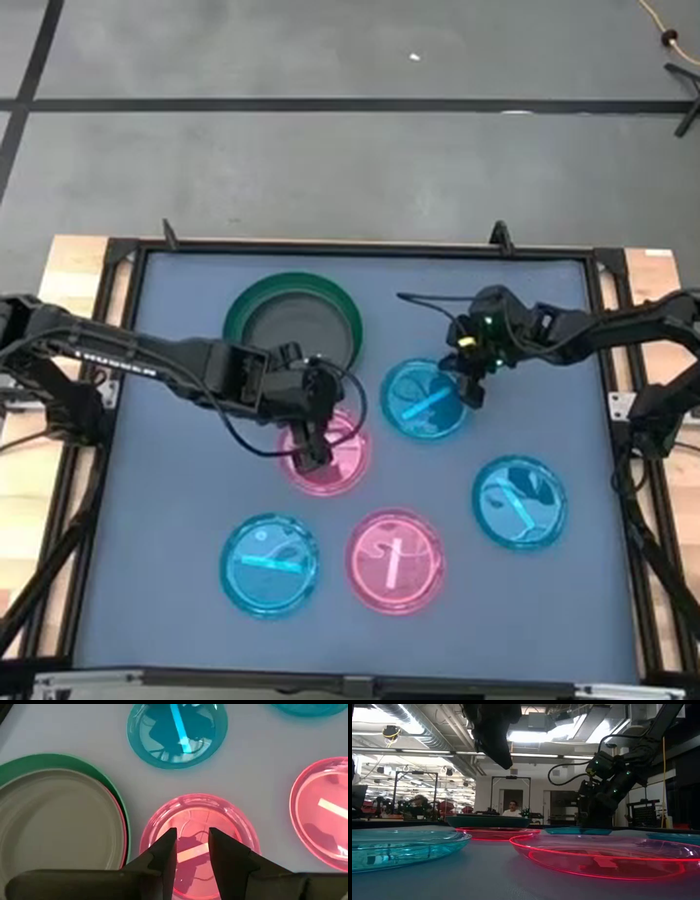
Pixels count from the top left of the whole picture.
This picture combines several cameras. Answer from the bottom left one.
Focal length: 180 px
left/right distance from the fingertips to the translucent pink plate at column 198, row 826
Tell me briefly.
Answer:
Estimate: 1.9 centimetres right.
How much more forward travel do the fingers need to be level with the large dark green plate at column 117, row 797? Tell me briefly.
Answer:
That'd be 12.1 centimetres.
Which way is the large dark green plate at column 117, row 797 from the fingertips, left or right, and how far? Tell me briefly.
Answer:
8.6 centimetres left, more or less.
